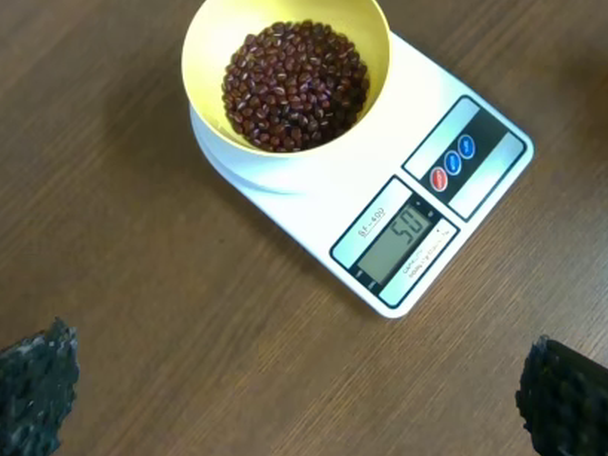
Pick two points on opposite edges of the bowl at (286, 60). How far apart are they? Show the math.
Actual size ≈ 11.9 cm
Edge pixels: (182, 59), (390, 59)
Size in pixels = 390 - 182 = 208 px
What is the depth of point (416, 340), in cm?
31.1
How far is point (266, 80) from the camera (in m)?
0.31
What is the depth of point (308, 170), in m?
0.30
